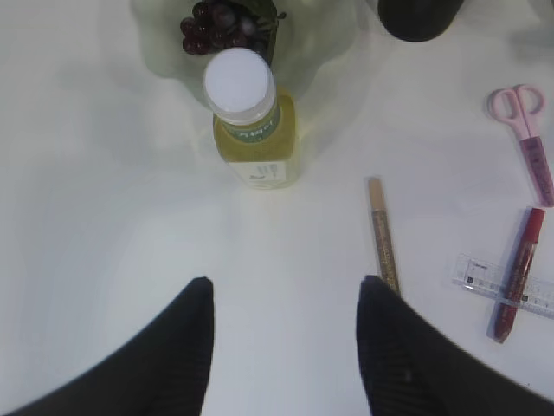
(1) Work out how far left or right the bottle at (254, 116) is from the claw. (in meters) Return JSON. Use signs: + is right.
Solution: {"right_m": -0.016}
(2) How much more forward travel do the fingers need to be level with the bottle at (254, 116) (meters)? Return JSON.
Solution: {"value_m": 0.147}
